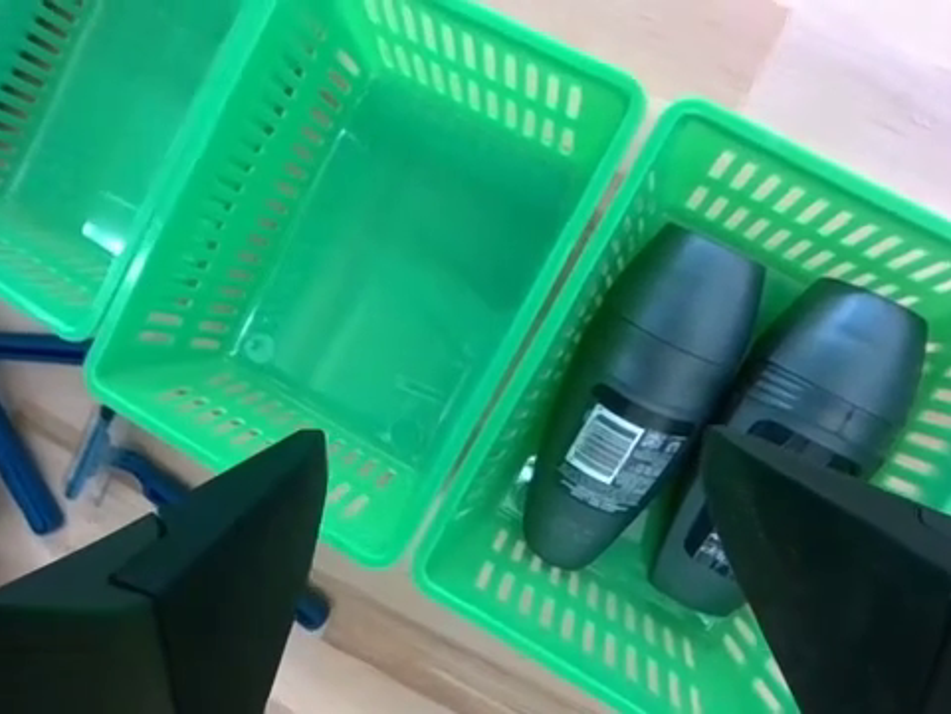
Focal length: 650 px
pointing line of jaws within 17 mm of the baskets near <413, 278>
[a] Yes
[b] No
[b]
